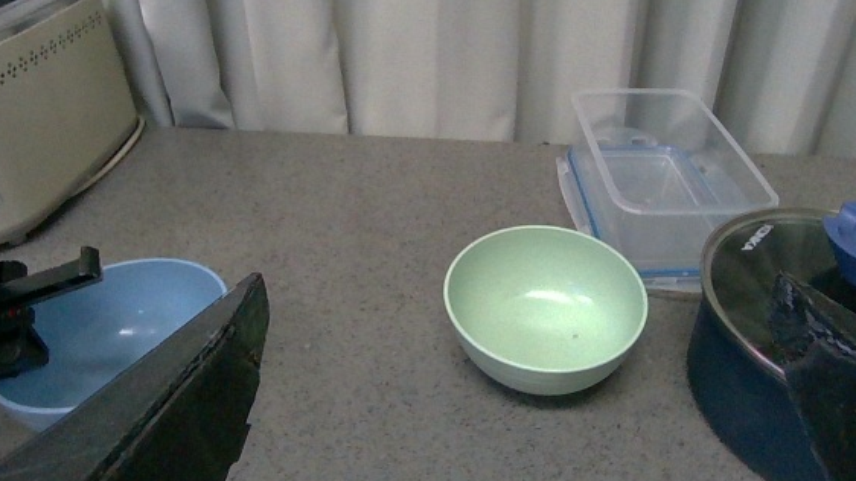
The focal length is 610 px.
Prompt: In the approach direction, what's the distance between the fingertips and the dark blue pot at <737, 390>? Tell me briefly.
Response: Something like 5.9 inches.

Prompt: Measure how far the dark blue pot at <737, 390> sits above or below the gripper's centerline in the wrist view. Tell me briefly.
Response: Offset is 8.5 inches down.

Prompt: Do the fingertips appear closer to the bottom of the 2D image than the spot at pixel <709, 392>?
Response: No.

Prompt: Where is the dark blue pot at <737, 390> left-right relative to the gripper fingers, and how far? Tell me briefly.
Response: Estimate: 5.9 inches to the right.

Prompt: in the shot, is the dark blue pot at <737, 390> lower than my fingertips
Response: Yes.

